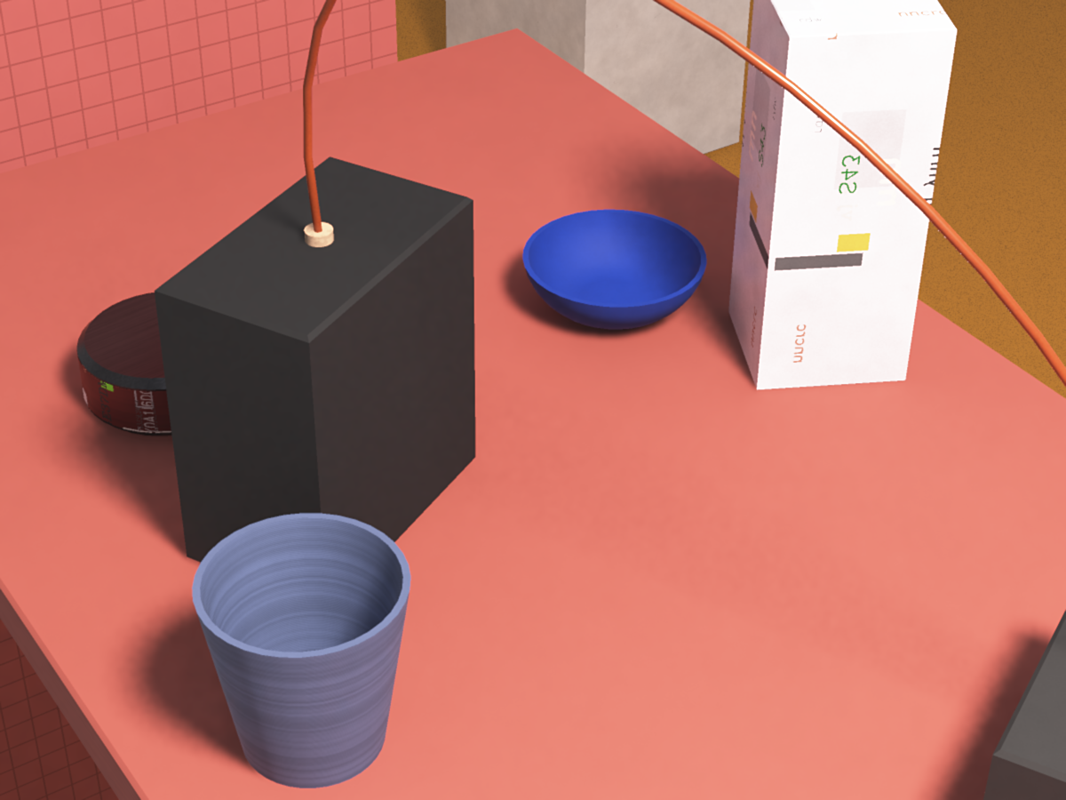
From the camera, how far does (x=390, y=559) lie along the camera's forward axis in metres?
0.782

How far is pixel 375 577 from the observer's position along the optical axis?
31.29 inches

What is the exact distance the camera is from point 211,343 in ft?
2.669

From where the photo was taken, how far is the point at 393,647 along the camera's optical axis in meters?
0.762

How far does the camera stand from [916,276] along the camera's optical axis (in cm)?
98.0

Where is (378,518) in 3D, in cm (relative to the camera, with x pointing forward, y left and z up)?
(88.6, 6.9, -5.3)

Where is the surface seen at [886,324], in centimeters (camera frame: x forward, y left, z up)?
(99.5, -17.7, 3.8)

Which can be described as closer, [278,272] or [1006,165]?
[278,272]

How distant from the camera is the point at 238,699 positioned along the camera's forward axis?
0.762 meters

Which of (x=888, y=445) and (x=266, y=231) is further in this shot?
(x=888, y=445)

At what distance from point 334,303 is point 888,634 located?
28.1 centimetres

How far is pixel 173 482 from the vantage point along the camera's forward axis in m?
0.945

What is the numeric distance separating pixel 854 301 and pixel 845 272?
0.019 m

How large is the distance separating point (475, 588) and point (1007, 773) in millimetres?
260

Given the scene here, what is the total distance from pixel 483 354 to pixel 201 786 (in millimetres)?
321

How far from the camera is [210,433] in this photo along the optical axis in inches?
33.23

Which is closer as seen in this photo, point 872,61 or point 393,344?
point 393,344
